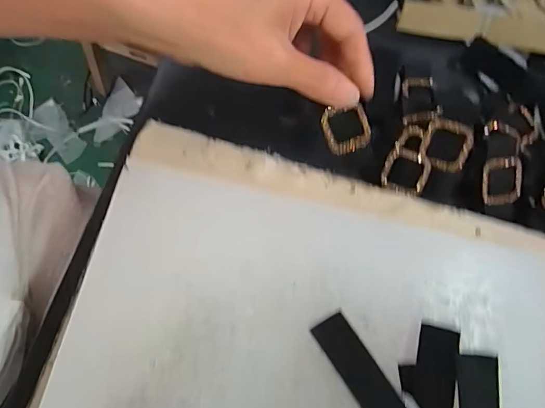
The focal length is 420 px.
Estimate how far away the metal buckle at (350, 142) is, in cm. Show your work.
Endpoints: (328, 106), (342, 155)
True size ≈ 3.3 cm
Apparent size = √((342 - 328)² + (155 - 106)²) = 51 px
Depth = focal length × true size / apparent size = 420 × 3.3 / 51 = 27.2 cm
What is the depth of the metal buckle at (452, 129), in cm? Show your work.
Endpoints: (457, 121), (439, 170)
True size ≈ 3.3 cm
Apparent size = √((457 - 439)² + (170 - 121)²) = 52 px
Depth = focal length × true size / apparent size = 420 × 3.3 / 52 = 26.7 cm
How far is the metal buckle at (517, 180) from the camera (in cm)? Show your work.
Endpoints: (501, 157), (501, 205)
True size ≈ 3.1 cm
Apparent size = 205 - 157 = 48 px
Depth = focal length × true size / apparent size = 420 × 3.1 / 48 = 27.1 cm
